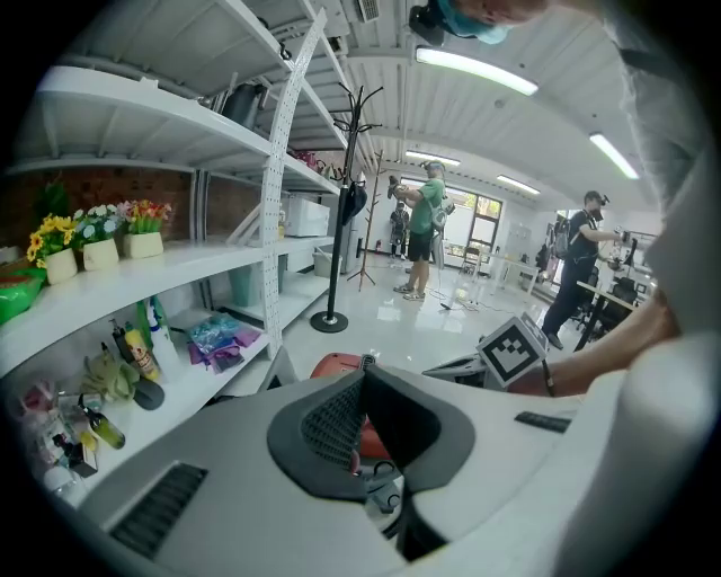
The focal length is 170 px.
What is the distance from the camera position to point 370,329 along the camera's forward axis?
51.41 inches

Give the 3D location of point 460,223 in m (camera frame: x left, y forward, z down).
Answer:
(-2.812, 4.431, -1.874)

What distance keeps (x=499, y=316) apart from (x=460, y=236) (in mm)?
3400

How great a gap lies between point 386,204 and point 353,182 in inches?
155.57

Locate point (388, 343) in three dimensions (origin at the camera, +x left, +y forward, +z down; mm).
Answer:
(-171, 1177, 401)

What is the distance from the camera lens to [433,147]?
2875 millimetres

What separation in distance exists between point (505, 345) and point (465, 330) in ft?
5.16

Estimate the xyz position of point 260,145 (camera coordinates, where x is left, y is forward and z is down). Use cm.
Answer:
(36.9, 44.5, -50.5)

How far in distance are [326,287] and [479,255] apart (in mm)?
3612

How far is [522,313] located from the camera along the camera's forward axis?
213.6cm

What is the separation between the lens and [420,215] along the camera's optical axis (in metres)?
1.73

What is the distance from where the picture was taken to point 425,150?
3122mm

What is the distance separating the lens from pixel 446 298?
7.490 feet

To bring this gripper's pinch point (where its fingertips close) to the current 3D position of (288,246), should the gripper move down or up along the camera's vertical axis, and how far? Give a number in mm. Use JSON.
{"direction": "up", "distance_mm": 270}

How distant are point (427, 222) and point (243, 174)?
1712mm

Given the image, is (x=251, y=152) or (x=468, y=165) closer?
(x=251, y=152)

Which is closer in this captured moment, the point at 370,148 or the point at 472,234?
the point at 370,148

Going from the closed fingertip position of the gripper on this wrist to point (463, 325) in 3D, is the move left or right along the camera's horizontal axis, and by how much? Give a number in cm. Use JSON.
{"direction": "right", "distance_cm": 100.9}

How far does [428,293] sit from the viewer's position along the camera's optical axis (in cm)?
235.5

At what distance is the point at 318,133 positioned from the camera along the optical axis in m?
1.02

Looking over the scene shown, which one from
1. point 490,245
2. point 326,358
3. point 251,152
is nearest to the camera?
point 326,358

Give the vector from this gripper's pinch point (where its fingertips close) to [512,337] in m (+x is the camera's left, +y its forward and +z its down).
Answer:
(-0.174, 0.056, 0.009)

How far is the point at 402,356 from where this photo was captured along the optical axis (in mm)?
1055

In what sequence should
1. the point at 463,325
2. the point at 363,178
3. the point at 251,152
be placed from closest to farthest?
the point at 251,152, the point at 463,325, the point at 363,178

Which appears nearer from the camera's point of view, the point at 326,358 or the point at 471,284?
the point at 326,358

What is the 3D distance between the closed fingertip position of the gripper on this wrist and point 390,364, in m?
0.97

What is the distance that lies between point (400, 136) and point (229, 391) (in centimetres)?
423.6
